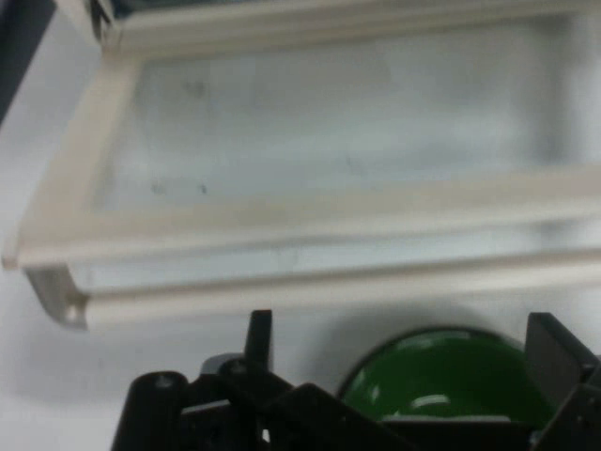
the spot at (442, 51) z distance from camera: 486 mm
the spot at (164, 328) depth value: 423 mm
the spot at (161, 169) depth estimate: 468 mm
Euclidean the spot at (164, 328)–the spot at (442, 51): 322 mm
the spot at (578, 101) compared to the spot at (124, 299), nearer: the spot at (124, 299)
